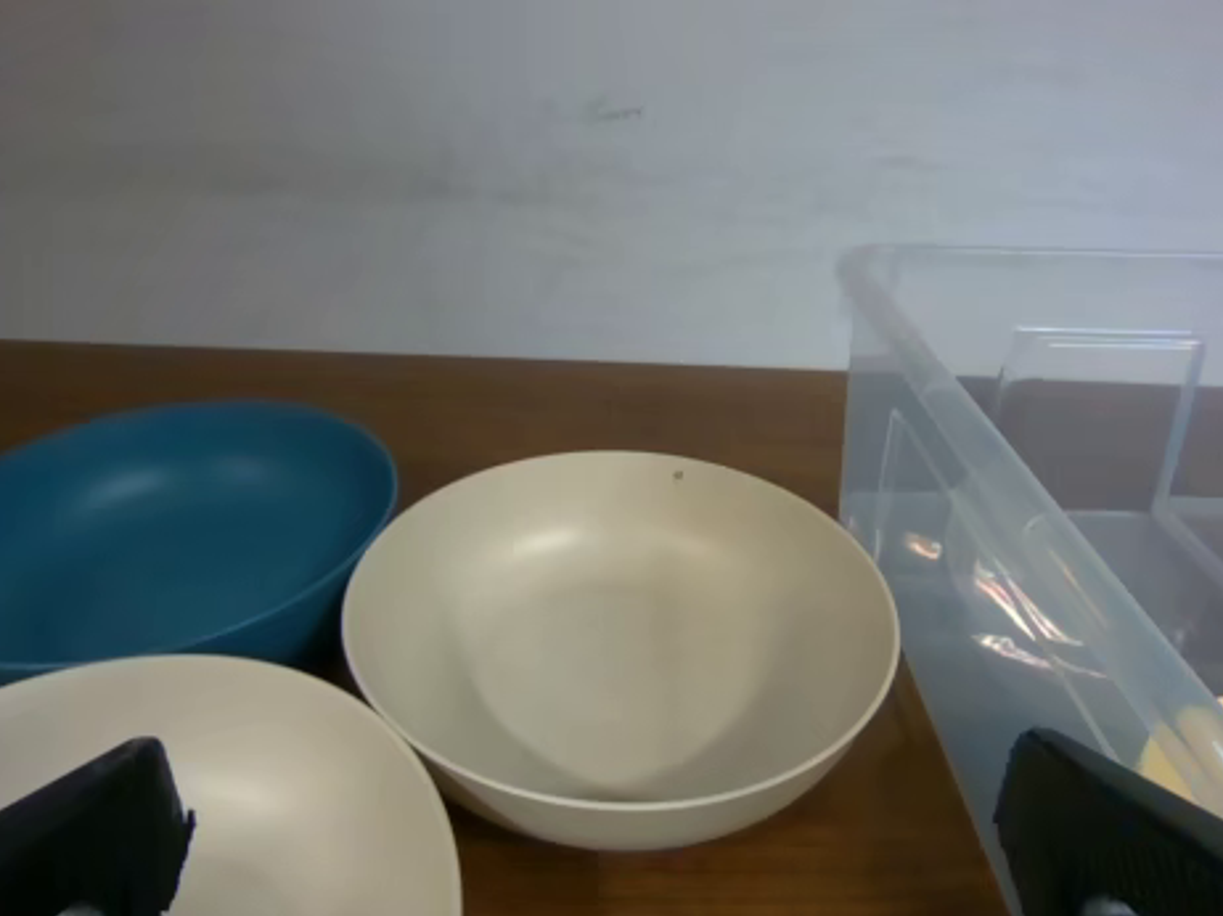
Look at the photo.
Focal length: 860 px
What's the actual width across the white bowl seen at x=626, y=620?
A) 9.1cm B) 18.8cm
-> B) 18.8cm
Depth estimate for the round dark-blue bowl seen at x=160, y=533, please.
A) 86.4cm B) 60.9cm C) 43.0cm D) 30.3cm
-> C) 43.0cm
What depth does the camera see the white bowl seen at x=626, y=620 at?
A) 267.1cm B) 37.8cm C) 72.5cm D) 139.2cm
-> B) 37.8cm
